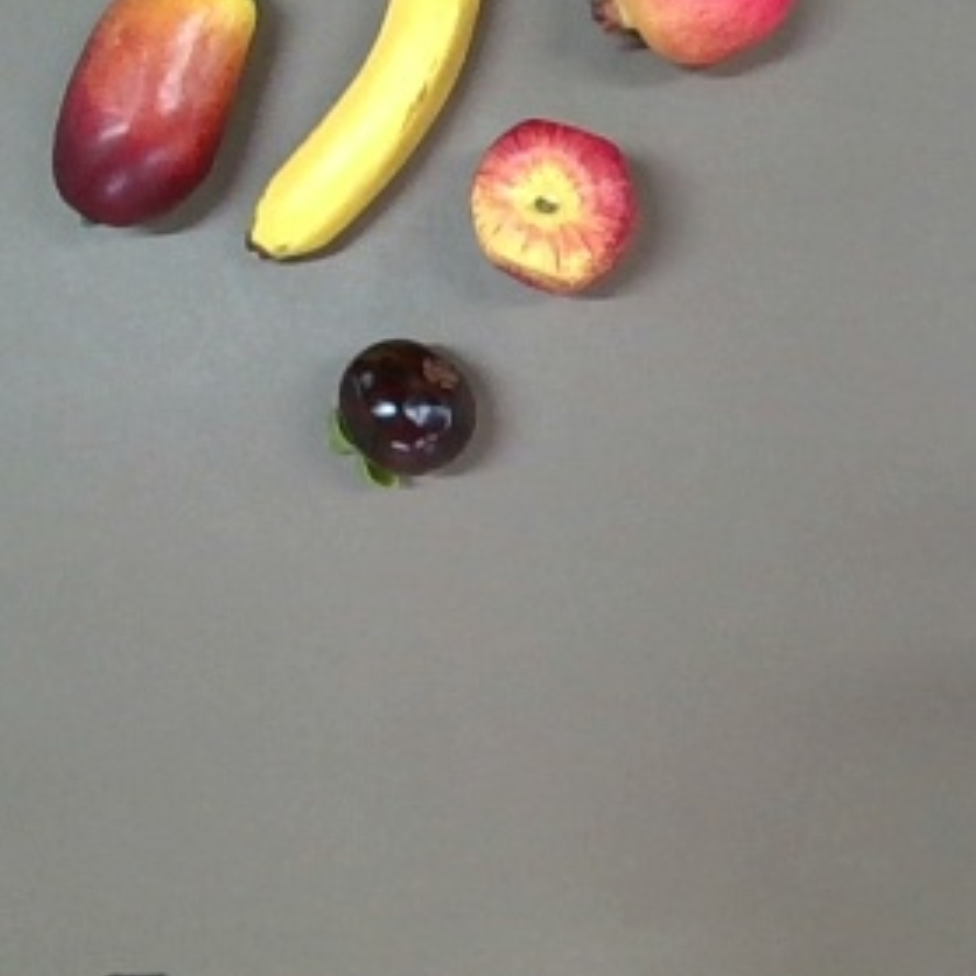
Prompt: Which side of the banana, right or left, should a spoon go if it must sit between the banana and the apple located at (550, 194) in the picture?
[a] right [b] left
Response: a

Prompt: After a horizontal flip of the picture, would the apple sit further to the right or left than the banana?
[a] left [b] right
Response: a

